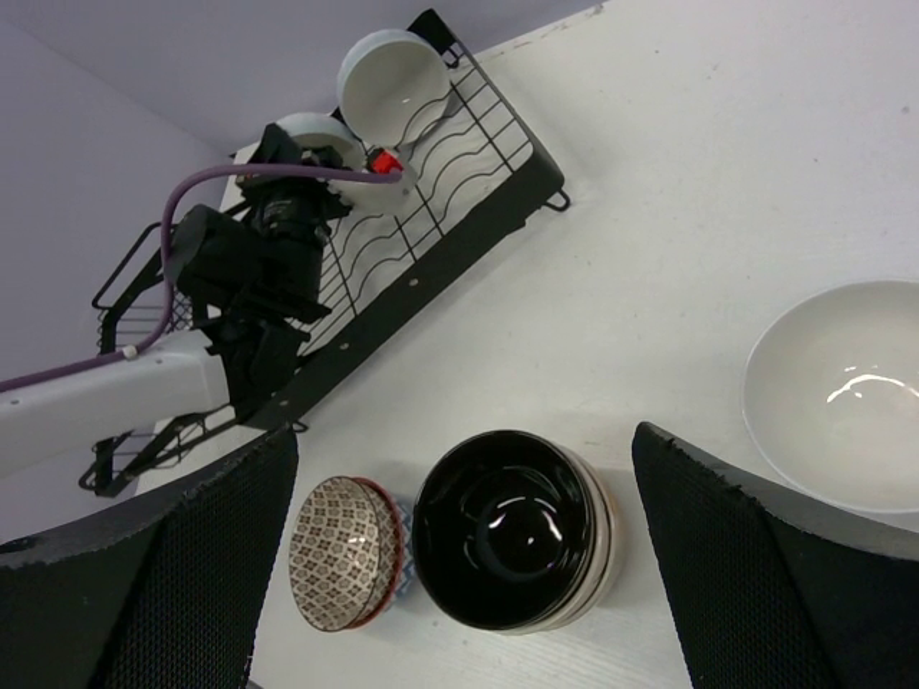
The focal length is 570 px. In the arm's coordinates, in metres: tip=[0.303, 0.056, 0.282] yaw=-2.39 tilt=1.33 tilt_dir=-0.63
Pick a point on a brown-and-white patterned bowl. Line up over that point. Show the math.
Brown-and-white patterned bowl: at (333, 560)
Where the gripper would land: (730, 513)
Gap right in the picture ≈ -0.318 m
Gap up in the picture ≈ -0.022 m
Picture right, in the arm's axes = (cos(yaw), sin(yaw)) = (cos(-2.39), sin(-2.39)) = (-0.731, -0.683)
Picture up, in the arm's axes = (-sin(yaw), cos(yaw)) = (0.683, -0.731)
Move = gap right × picture right + gap up × picture up = -0.318 × (-0.731, -0.683) + (-0.022) × (0.683, -0.731) = (0.217, 0.233) m
New position = tip + move = (0.303, 0.056) + (0.217, 0.233) = (0.520, 0.289) m
Length of the move = √(0.217² + 0.233²) = 0.318 m
Already lined up (within 0.02 m)? 0.318 ≥ 0.02, so no
